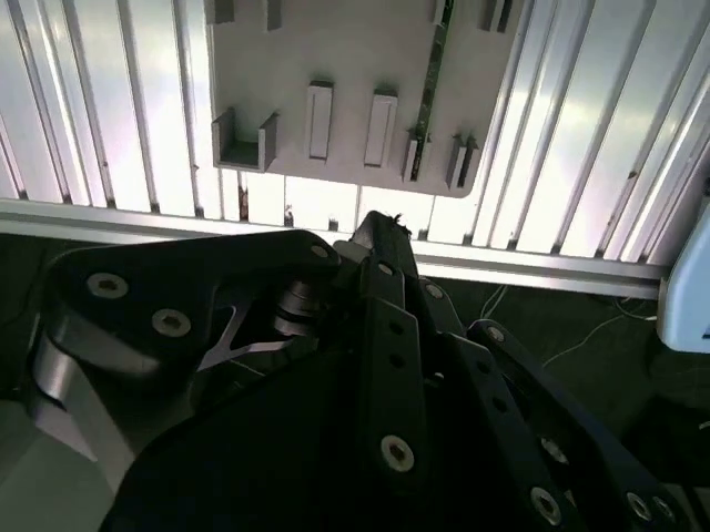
Prompt: Give the depth of the ram at (432, 90) relative to the camera. Measure in mm. Just the number.
Response: 302

Prompt: Using depth, how far is the surface at (214, 222) from the surface at (622, 229) in mm? Just the number.
Response: 355

Prompt: depth of the surface at (156, 72)
Measure in mm. Just the number.
Response: 325

